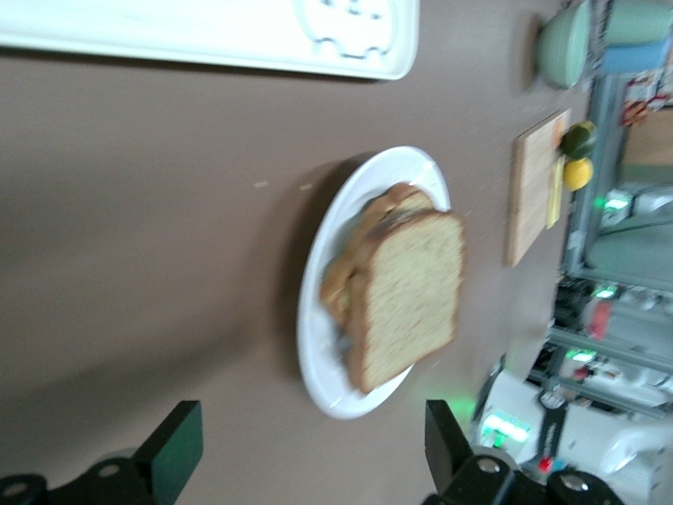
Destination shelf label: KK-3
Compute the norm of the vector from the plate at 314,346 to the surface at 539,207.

0.72 m

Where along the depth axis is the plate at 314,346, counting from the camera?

0.29 m

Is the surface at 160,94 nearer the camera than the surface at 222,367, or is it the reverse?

the surface at 160,94

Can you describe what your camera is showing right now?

A white plate holding slices of bread sits on a grayish-brown table, with a white tray at one edge, a wooden board and other items farther off, and my black gripper fingers in the foreground.

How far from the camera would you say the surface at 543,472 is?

0.77 m

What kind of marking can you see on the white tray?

It has a raised outline of a rounded, scalloped shape.

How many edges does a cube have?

Twelve edges

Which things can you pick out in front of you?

Bread, white plate, white tray, wooden board, green bowls, toy-like produce, robot equipment

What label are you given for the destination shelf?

The destination shelf label is KK-3.

